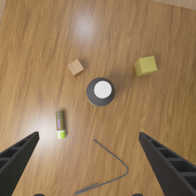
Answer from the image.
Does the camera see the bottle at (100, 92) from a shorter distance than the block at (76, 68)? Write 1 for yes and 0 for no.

1

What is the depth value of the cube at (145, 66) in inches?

12.7

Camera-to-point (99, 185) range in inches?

13.0

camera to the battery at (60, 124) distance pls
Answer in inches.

12.4

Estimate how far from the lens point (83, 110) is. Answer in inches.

13.5

